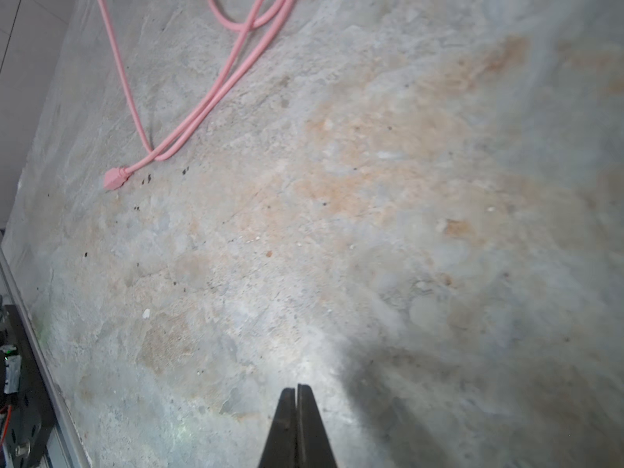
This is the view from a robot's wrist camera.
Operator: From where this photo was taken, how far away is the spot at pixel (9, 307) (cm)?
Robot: Approx. 30.9 cm
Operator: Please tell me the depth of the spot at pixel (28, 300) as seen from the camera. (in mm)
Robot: Approx. 305 mm
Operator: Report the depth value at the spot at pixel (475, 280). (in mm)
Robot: Approx. 98 mm
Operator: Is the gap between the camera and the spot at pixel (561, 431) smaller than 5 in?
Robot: Yes
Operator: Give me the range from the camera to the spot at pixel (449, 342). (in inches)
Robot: Approx. 3.9 in
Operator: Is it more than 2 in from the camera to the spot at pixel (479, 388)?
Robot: Yes
